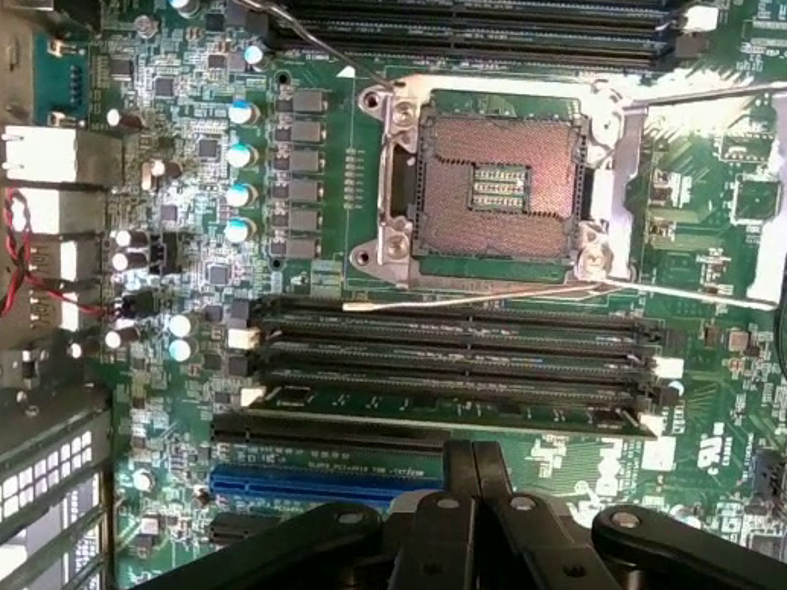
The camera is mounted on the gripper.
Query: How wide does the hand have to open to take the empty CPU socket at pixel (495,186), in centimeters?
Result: Something like 5.8 cm.
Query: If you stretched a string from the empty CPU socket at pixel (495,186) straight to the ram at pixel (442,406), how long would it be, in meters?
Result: About 0.081 m, straight-line.
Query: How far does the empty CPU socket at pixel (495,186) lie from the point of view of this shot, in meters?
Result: Depth: 0.213 m.
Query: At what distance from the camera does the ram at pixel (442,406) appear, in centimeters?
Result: Estimated at 21.4 cm.
